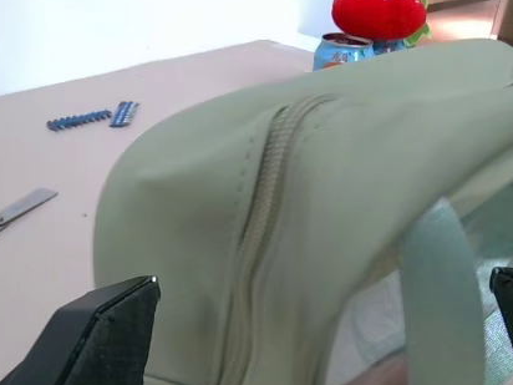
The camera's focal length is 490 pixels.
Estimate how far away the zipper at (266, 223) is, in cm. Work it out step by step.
True span: about 7.0 cm
Edges: (220, 367), (307, 97)
Apparent span = sqrt((307 - 220)^2 + (367 - 97)^2) = 284 px
Distance from the camera = focal length * true span / apparent span = 490 * 7.0 / 284 = 12.1 cm
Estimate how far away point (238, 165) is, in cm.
11.3
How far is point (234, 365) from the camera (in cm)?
12.4
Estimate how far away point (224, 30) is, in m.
0.745
